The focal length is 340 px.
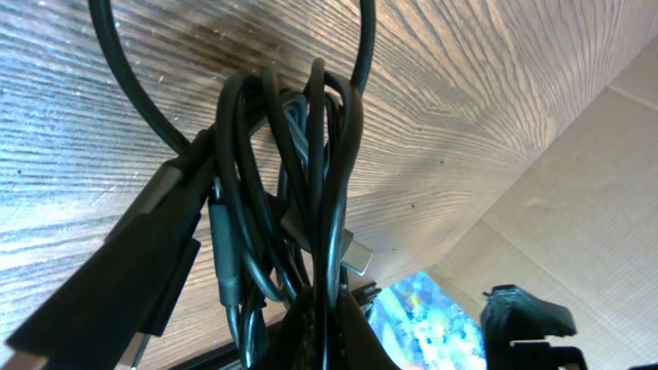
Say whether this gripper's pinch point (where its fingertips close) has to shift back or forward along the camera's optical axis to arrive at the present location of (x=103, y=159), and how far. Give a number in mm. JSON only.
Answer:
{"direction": "forward", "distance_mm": 29}

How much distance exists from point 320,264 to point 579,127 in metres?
0.860

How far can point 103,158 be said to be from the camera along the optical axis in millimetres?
124

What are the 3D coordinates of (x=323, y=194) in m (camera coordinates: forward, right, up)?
(0.085, -0.002, -0.002)

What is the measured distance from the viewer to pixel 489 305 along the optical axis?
0.249 meters

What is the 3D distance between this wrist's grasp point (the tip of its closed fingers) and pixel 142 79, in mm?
96

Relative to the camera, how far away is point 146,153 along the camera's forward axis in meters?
0.134

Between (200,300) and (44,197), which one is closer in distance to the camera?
(44,197)

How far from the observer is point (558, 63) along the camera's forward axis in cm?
38.6

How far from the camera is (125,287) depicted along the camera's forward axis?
6.1 centimetres

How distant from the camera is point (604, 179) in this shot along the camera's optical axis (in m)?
0.699

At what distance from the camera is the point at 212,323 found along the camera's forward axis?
281 millimetres

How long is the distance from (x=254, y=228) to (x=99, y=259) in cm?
4.0

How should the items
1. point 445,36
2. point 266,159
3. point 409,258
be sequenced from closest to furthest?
1. point 266,159
2. point 445,36
3. point 409,258

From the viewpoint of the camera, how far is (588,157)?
71.5 cm

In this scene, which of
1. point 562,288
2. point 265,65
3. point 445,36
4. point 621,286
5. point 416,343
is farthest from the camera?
point 416,343

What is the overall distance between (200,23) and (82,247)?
0.110 m

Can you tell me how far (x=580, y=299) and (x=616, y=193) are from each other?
239 mm

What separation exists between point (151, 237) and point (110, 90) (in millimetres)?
66

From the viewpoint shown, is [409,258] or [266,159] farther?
[409,258]

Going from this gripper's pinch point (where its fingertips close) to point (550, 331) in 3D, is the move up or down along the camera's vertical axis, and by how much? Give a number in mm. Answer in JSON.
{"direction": "down", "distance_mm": 76}

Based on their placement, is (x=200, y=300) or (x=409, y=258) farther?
(x=409, y=258)

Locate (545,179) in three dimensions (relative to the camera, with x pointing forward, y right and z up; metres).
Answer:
(0.764, 0.496, 0.014)

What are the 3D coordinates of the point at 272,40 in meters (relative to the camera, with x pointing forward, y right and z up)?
(0.135, -0.023, 0.059)

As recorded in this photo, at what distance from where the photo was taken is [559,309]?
0.248 meters

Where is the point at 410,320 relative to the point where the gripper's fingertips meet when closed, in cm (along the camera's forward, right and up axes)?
(88.5, 23.8, -36.3)

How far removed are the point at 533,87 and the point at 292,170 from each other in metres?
0.401
